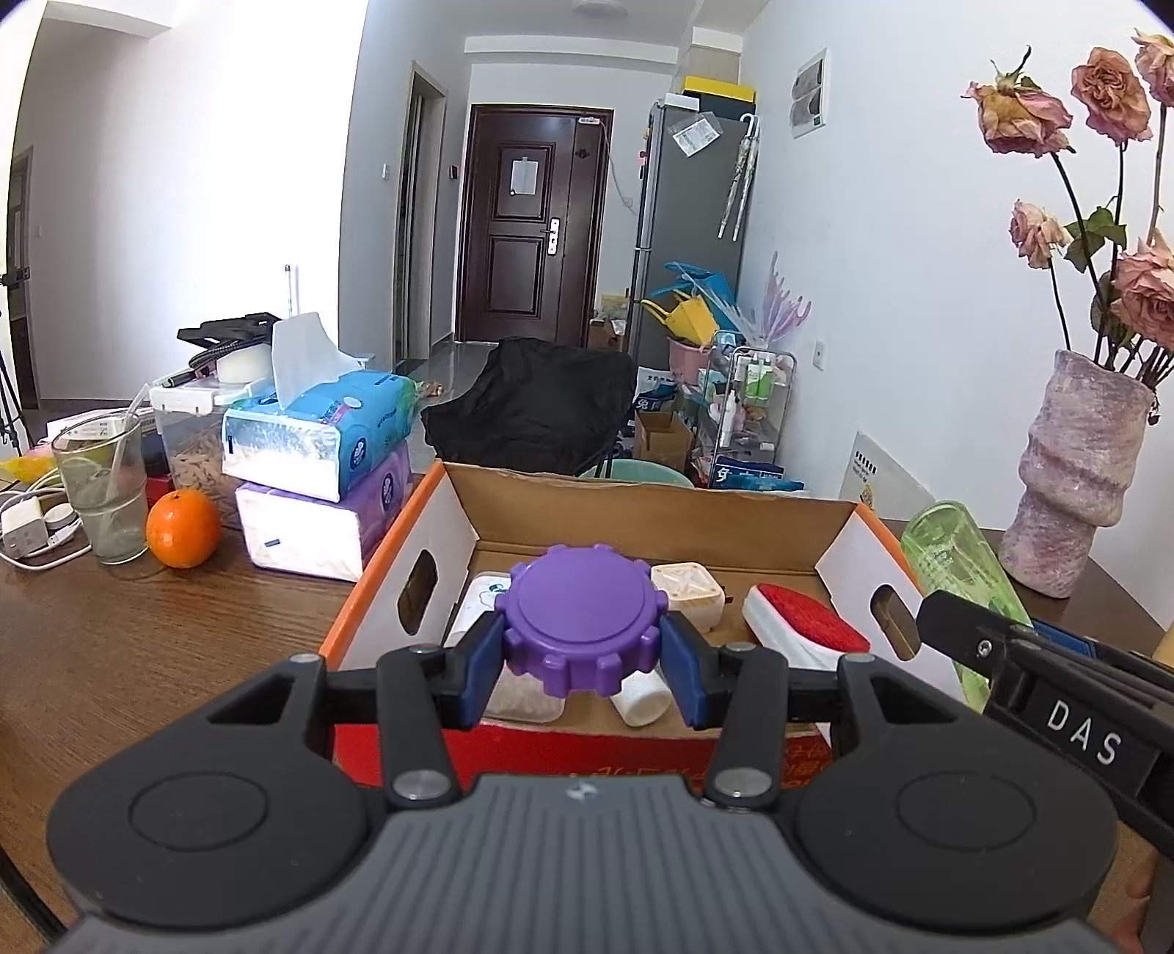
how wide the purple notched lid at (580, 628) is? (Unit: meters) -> About 0.041 m.
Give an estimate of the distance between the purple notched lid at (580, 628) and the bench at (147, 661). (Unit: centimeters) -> They're about 29.7 cm apart.
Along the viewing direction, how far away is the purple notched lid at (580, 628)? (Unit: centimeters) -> Somewhere near 14.1 cm.
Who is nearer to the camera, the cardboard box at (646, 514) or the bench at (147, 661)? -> The bench, I think.
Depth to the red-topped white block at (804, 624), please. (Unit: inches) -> 10.3 in from the camera.
